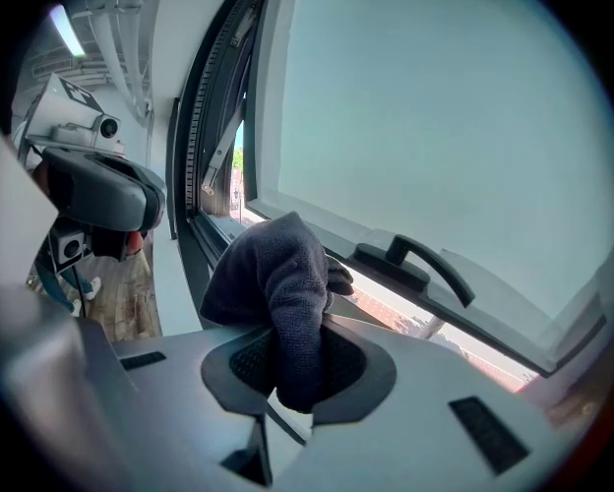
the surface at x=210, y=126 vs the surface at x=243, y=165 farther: the surface at x=243, y=165
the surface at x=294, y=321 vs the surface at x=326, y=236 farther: the surface at x=326, y=236
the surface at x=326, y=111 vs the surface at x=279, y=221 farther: the surface at x=326, y=111
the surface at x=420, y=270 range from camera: 18.5 cm
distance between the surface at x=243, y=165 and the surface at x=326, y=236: 28.9 cm
